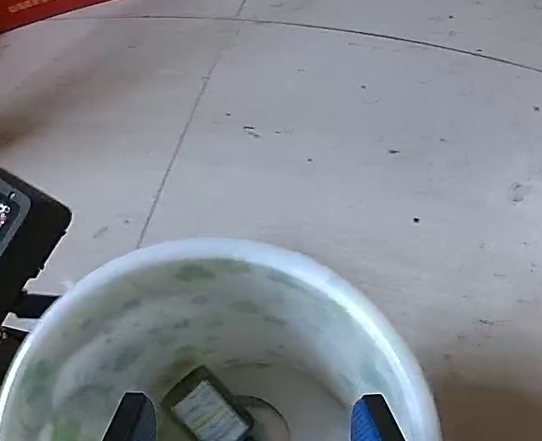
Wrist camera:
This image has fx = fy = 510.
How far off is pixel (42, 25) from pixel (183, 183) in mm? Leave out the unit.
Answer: 342
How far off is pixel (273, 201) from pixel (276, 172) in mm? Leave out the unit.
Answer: 29
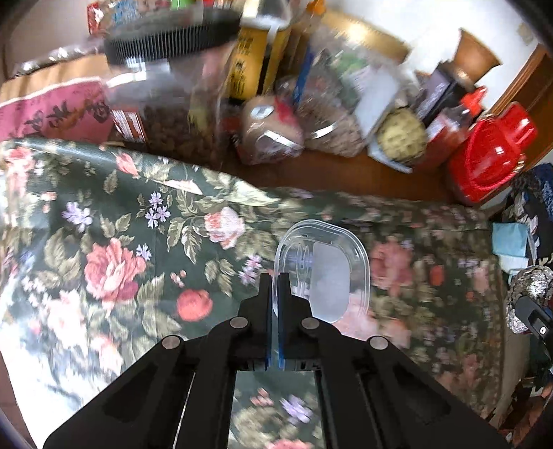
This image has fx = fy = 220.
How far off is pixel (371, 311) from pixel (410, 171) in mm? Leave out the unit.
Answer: 202
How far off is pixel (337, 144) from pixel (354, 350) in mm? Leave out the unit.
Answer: 212
